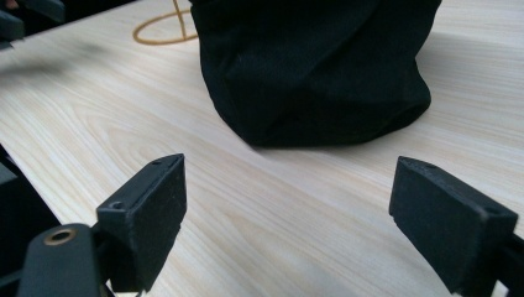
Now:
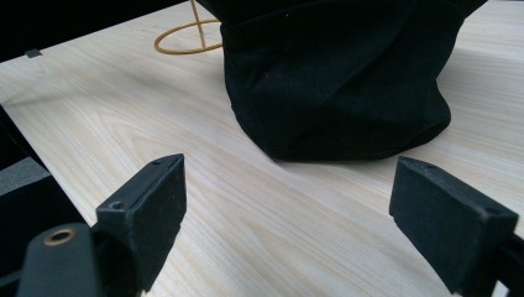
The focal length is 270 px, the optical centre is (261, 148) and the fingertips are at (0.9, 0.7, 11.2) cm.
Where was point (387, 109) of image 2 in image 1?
[364, 90]
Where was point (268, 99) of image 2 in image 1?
[243, 83]
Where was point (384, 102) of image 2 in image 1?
[361, 82]
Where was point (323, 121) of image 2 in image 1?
[299, 104]
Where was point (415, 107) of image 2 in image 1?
[393, 87]
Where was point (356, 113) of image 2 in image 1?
[332, 94]
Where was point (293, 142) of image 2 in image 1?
[270, 128]
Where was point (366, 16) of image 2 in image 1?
out of view
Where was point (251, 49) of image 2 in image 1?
[223, 30]
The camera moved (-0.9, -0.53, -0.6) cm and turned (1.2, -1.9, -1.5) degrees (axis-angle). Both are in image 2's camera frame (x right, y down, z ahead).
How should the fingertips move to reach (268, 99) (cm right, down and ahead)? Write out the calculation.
In image 1: (243, 83)
Lens distortion: small
Without the rotation = (243, 83) rotated by (-1.2, 1.9, 1.5) degrees = (254, 89)
Disparity in x = 254 − 268 = -14 px
Pixels from centre = 254 − 261 = -7 px
Depth = (focal length × move right − pixels from centre × move ahead) / disparity = (270 × (-0.9) − (-7) × (-0.6)) / (-14) = (-243 − 4.2) / (-14) = -247.2 / (-14) = 17.7 cm
Right of the camera = (x − centre x) × depth / focal length = (268 − 261) × 17.7 / 270 = 0.5 cm
Down from the camera = (y − centre y) × depth / focal length = (99 − 148) × 17.7 / 270 = -3.2 cm
Offset = (right, down, depth) − fingertips = (0.5, -3.2, 17.7) − (0.9, 0.7, 11.2) = (-0.4, -3.9, 6.5) cm
Between the fingers? no
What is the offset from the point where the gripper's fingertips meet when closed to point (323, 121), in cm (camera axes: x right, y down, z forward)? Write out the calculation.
In image 1: (299, 104)
Lens distortion: small
Without the rotation = (299, 104) rotated by (-1.2, 1.9, 1.5) degrees = (309, 111)
Disparity in x = 309 − 323 = -14 px
Pixels from centre = 309 − 261 = 48 px
Depth = (focal length × move right − pixels from centre × move ahead) / disparity = (270 × (-0.9) − 48 × (-0.6)) / (-14) = (-243 − (-28.8)) / (-14) = -214.2 / (-14) = 15.3 cm
Right of the camera = (x − centre x) × depth / focal length = (323 − 261) × 15.3 / 270 = 3.5 cm
Down from the camera = (y − centre y) × depth / focal length = (121 − 148) × 15.3 / 270 = -1.5 cm
Offset = (right, down, depth) − fingertips = (3.5, -1.5, 15.3) − (0.9, 0.7, 11.2) = (2.6, -2.2, 4.1) cm
Between the fingers? no
